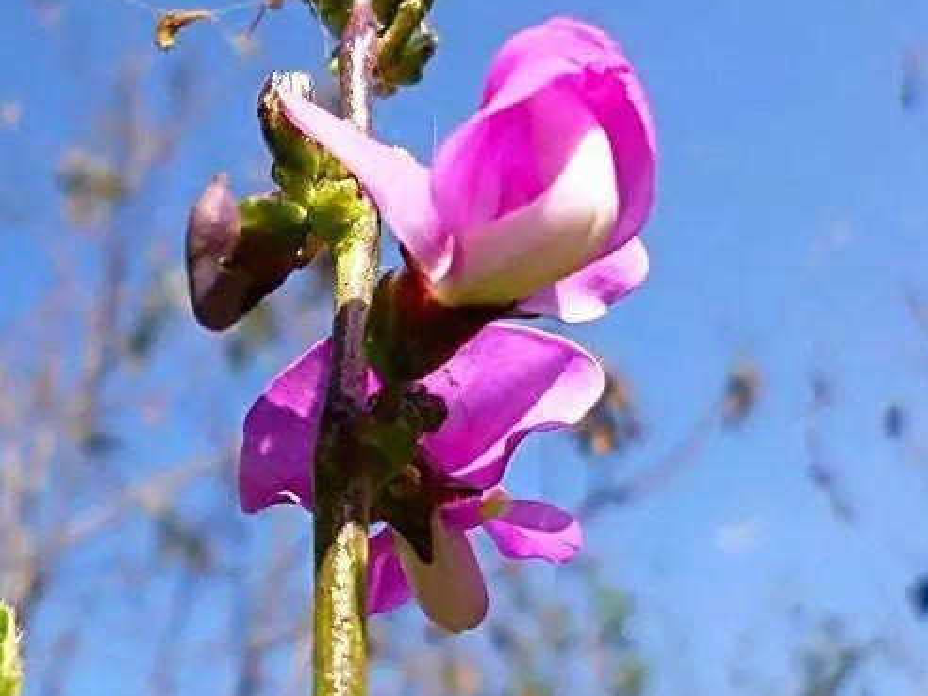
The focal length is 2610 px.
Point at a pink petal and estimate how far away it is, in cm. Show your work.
Position in the image: (596, 91)
Opposite edges: (529, 27), (653, 202)
Apparent span = √((653 − 529)² + (202 − 27)²) = 214 px
Real span ≈ 1.5 cm
Depth = focal length × real span / apparent span = 2610 × 1.5 / 214 = 18.3 cm
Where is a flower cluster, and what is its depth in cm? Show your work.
Position in the image: (453, 308)
Opposite edges: (372, 610), (574, 23)
Apparent span = √((574 − 372)² + (610 − 23)²) = 621 px
Real span ≈ 4.4 cm
Depth = focal length × real span / apparent span = 2610 × 4.4 / 621 = 18.5 cm
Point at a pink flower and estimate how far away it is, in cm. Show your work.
Position in the image: (521, 180)
Opposite edges: (378, 204), (651, 157)
Apparent span = √((651 − 378)² + (204 − 157)²) = 277 px
Real span ≈ 2.0 cm
Depth = focal length × real span / apparent span = 2610 × 2.0 / 277 = 18.8 cm
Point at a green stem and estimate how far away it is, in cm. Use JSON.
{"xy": [338, 642], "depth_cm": 15.5}
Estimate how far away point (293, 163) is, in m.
0.192
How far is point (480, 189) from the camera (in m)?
0.186
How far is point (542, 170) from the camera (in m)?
0.185
